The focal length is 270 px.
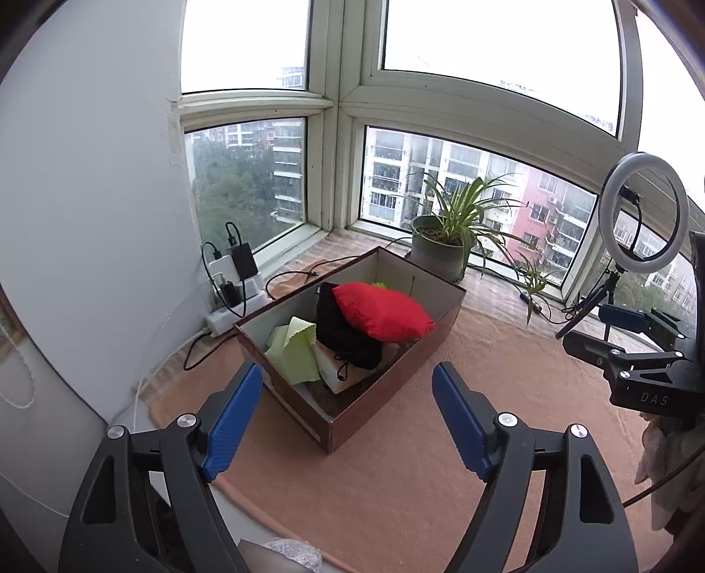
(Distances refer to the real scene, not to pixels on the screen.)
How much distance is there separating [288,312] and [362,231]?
1.453ft

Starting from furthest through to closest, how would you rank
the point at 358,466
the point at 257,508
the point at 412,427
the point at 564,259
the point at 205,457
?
the point at 564,259
the point at 412,427
the point at 358,466
the point at 257,508
the point at 205,457

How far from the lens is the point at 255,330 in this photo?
1.202ft

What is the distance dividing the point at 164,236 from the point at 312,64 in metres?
0.530

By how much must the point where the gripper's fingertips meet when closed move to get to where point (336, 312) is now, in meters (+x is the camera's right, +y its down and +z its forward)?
(-0.013, -0.010, 0.204)

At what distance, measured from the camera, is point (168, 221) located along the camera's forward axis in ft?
1.039

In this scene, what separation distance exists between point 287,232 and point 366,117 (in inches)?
14.46

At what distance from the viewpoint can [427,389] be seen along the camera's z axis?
38.3cm

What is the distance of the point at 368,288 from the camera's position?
34.6cm

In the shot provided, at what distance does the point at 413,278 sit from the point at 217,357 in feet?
1.211

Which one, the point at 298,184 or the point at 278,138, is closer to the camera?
the point at 278,138

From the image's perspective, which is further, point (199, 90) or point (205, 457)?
point (199, 90)

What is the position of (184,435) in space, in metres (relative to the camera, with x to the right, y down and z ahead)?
(-0.051, 0.045, 0.066)

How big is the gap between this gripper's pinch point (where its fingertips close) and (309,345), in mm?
214

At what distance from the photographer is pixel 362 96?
52.6cm

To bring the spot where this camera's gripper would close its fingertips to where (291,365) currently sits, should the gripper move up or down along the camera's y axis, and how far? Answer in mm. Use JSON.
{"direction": "down", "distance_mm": 60}

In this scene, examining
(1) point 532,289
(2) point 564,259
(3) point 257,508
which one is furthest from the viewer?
(2) point 564,259

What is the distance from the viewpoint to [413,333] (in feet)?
1.042

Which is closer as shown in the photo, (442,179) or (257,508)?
(257,508)

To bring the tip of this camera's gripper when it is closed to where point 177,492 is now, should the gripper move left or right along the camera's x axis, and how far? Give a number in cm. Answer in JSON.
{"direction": "left", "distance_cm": 4.4}

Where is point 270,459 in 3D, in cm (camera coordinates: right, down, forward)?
(-9.7, 21.0, 28.6)

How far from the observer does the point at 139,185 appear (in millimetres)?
253

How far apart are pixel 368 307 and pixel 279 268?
1.180 feet

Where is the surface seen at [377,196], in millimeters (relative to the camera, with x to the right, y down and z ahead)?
(87, -276, 739)

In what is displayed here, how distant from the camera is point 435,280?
1.476 ft

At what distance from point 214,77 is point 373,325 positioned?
49.0 cm

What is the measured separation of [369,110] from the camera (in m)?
0.544
